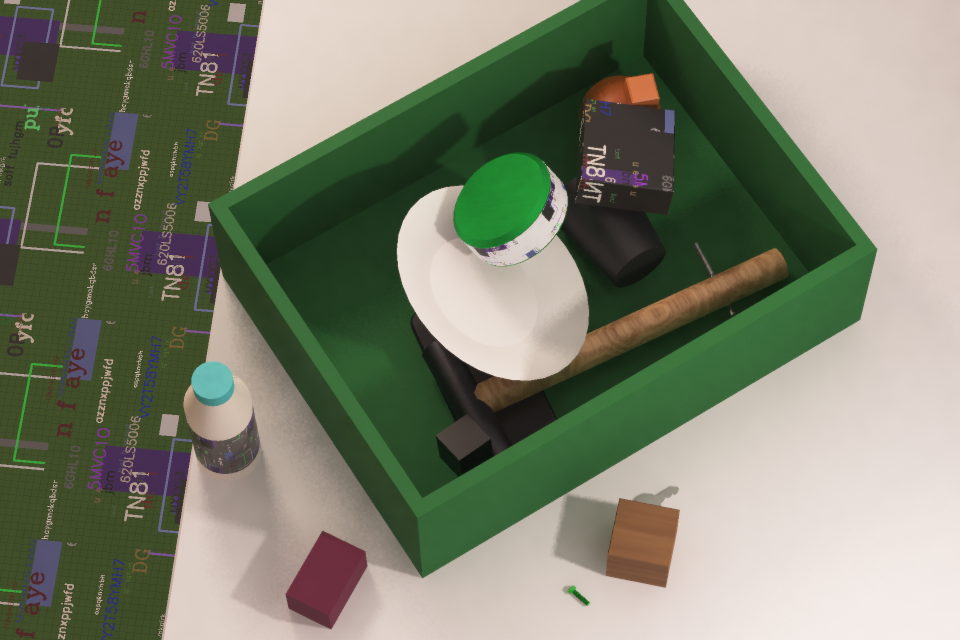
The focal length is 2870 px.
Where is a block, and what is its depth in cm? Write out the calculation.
Pixel: (464, 445)
Endpoints: (443, 460), (484, 432)
Size in pixels = sqrt((484 - 443)**2 + (460 - 432)**2) = 50 px
Real size ~ 3.8 cm
Depth = focal length * real size / size in pixels = 2870 * 3.8 / 50 = 218.1 cm
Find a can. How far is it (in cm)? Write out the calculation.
Pixel: (510, 209)
Endpoints: (471, 249), (550, 170)
Size in pixels = sqrt((550 - 471)**2 + (249 - 170)**2) = 112 px
Real size ~ 8.4 cm
Depth = focal length * real size / size in pixels = 2870 * 8.4 / 112 = 215.2 cm
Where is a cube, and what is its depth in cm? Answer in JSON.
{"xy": [641, 91], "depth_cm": 222.5}
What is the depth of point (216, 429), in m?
2.098
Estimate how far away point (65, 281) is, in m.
3.234
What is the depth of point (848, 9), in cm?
235.9
